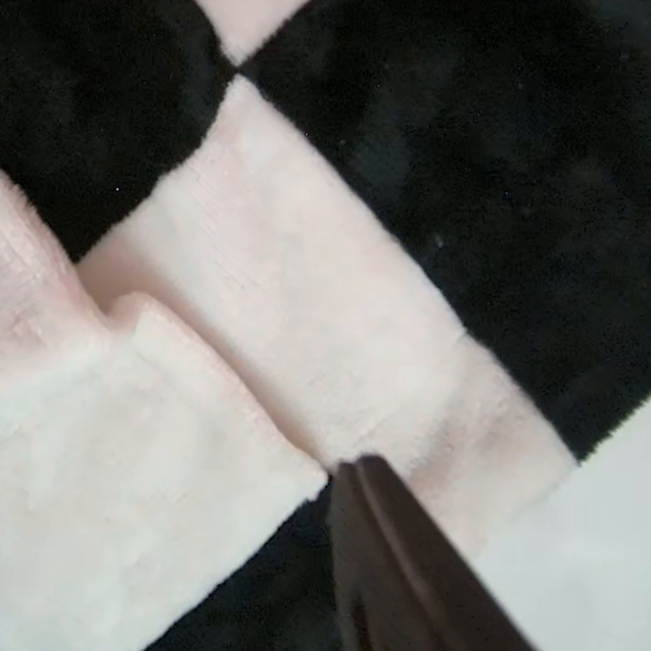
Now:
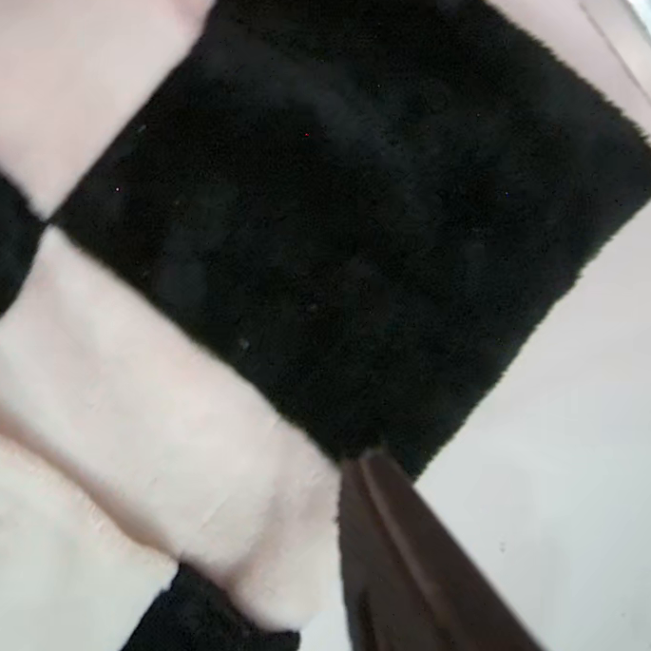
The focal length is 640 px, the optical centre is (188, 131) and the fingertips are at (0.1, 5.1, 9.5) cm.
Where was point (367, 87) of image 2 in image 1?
out of view
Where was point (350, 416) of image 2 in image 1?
[550, 342]
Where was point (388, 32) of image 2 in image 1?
out of view
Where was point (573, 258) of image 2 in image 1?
out of view
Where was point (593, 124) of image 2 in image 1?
out of view
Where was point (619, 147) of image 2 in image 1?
out of view
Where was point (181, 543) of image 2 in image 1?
[334, 452]
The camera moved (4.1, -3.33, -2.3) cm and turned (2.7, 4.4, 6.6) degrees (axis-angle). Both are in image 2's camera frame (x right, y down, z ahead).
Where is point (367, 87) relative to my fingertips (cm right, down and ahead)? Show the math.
Match in image 1: out of view, so can't triangulate
Estimated depth ≈ 19.3 cm
Right of the camera = (x − centre x) × depth ÷ focal length = (367 − 188) × 19.3 ÷ 640 = 5.4 cm
Down from the camera = (y − centre y) × depth ÷ focal length = (87 − 131) × 19.3 ÷ 640 = -1.3 cm
From the fingertips = (right, down, depth) − fingertips = (5.4, -1.3, 19.3) − (0.1, 5.1, 9.5) = (5.3, -6.4, 9.8) cm
Would closing now pinch that exact spot? no
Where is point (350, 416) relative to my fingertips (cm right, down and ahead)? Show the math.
Match in image 1: (550, 342)
Lens distortion: small
Corrected for the turn = (550, 342) rotated by (-2.7, -4.4, -6.6) degrees = (515, 327)
Parallax in x = 515 − 350 = 165 px
Pixels from centre = 515 − 188 = 327 px
Depth = (focal length × move right − pixels from centre × move ahead) ÷ parallax = (640 × 4.1 − 327 × (-2.3)) ÷ 165 = (2624 − (-752.1)) ÷ 165 = 3376.1 ÷ 165 = 20.5 cm
Right of the camera ≈ 5.2 cm
Down from the camera ≈ 8.5 cm
From the fingertips = (right, down, depth) − fingertips = (5.2, 8.5, 20.5) − (0.1, 5.1, 9.5) = (5.1, 3.4, 11.0) cm
Would closing now pinch that exact spot? no
